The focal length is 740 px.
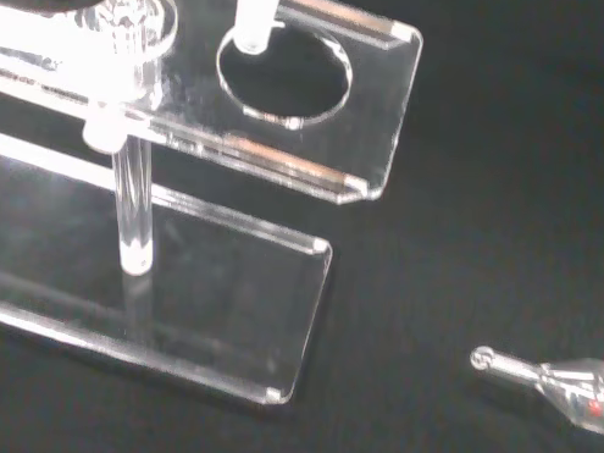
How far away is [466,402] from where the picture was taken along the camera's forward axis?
1.324ft

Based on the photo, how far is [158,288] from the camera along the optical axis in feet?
1.329

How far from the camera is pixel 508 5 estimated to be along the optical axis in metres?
0.560

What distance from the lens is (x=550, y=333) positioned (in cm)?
43.2

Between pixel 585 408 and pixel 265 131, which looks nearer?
pixel 265 131

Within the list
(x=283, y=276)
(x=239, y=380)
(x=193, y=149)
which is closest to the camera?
(x=193, y=149)

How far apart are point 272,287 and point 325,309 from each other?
3.2cm

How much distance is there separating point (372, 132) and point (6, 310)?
234 millimetres

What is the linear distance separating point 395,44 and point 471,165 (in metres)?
0.228

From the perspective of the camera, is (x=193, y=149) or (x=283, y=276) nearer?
(x=193, y=149)

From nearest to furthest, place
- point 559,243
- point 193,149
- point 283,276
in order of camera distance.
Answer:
1. point 193,149
2. point 283,276
3. point 559,243

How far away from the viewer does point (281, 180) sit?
239mm

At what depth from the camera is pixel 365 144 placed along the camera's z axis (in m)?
0.244

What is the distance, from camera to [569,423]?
40.7 cm

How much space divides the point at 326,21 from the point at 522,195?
25.1 centimetres

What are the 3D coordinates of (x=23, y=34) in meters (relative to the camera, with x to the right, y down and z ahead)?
(-0.090, -0.062, 0.244)

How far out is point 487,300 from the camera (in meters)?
0.436

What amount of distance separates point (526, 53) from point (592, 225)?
144 millimetres

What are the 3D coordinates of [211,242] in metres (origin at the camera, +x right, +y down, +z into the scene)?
(-0.051, 0.009, 0.423)

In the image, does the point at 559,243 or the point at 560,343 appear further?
the point at 559,243

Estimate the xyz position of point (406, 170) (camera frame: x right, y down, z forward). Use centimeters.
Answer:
(6.7, -3.6, 47.2)

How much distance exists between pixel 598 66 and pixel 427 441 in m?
0.318

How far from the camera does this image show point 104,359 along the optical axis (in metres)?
0.383
